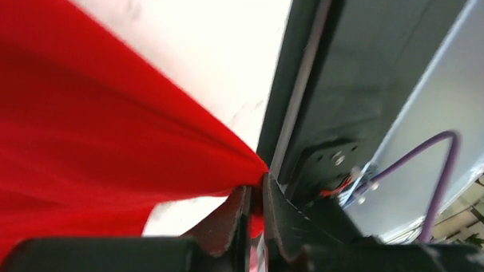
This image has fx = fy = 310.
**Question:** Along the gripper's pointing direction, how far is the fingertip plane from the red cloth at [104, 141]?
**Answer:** approximately 0.014 m

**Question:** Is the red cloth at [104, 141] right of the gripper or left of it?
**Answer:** left

